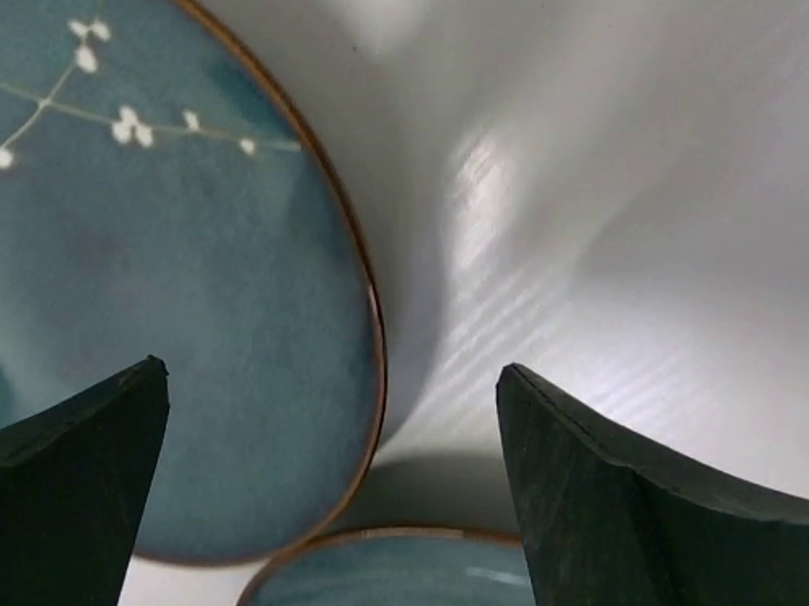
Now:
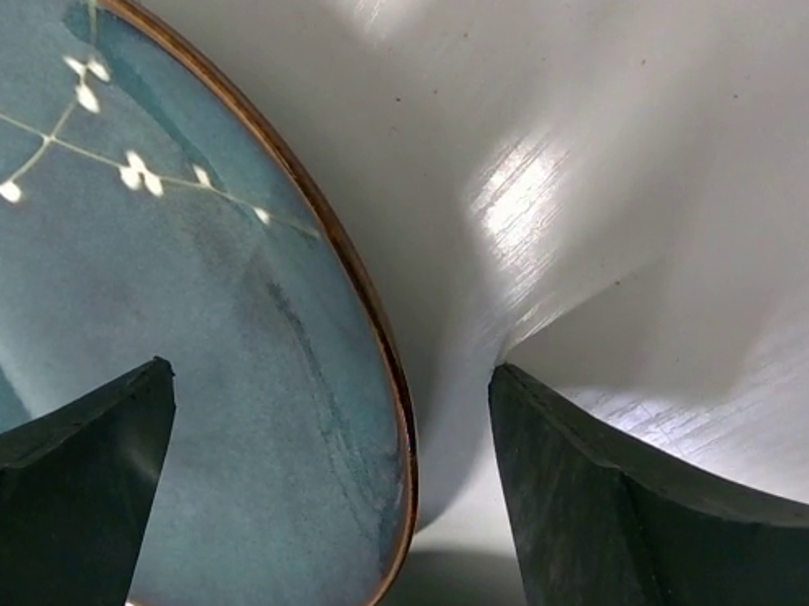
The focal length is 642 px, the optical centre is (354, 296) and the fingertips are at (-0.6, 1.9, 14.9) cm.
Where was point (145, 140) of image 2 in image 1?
[139, 93]
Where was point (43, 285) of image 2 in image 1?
[30, 247]
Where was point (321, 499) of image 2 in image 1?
[300, 410]
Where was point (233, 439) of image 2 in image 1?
[215, 373]
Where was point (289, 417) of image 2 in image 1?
[269, 339]
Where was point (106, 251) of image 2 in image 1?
[94, 206]
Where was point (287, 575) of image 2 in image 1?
[270, 493]
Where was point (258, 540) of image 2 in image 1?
[240, 467]
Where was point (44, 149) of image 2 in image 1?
[39, 113]
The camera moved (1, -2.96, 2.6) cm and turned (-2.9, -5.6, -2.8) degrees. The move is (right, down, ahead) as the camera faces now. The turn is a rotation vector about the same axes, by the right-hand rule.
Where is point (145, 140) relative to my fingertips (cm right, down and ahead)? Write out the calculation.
In image 1: (139, 93)
Lens distortion: small
With the camera's turn undone = (139, 93) rotated by (2.9, 5.6, 2.8) degrees = (214, 54)
Shift in y = 54 - 140 = -86 px
Pixels from centre = 54 - 296 = -242 px
Depth = (focal length × move down - pixels from centre × move ahead) / shift = (642 × (-2.96) - (-242) × 2.6) / (-86) = (-1900.32 - (-629.2)) / (-86) = -1271.12 / (-86) = 14.8 cm
Right of the camera = (x - centre x) × depth / focal length = (145 - 354) × 14.8 / 642 = -4.8 cm
Down from the camera = (y - centre y) × depth / focal length = (140 - 296) × 14.8 / 642 = -3.6 cm
Offset = (right, down, depth) - fingertips = (-4.8, -3.6, 14.8) - (-0.6, 1.9, 14.9) = (-4.2, -5.5, -0.1) cm
Is that point where the fingertips would close? no
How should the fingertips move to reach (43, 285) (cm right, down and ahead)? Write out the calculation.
In image 1: (30, 247)
Lens distortion: small
With the camera's turn undone = (30, 247) rotated by (2.9, 5.6, 2.8) degrees = (107, 203)
Shift in y = 203 - 285 = -82 px
Pixels from centre = 203 - 296 = -93 px
Depth = (focal length × move down - pixels from centre × move ahead) / shift = (642 × (-2.96) - (-93) × 2.6) / (-82) = (-1900.32 - (-241.8)) / (-82) = -1658.52 / (-82) = 20.2 cm
Right of the camera = (x - centre x) × depth / focal length = (43 - 354) × 20.2 / 642 = -9.8 cm
Down from the camera = (y - centre y) × depth / focal length = (285 - 296) × 20.2 / 642 = -0.3 cm
Offset = (right, down, depth) - fingertips = (-9.8, -0.3, 20.2) - (-0.6, 1.9, 14.9) = (-9.2, -2.2, 5.3) cm
Is that point where the fingertips would close? no
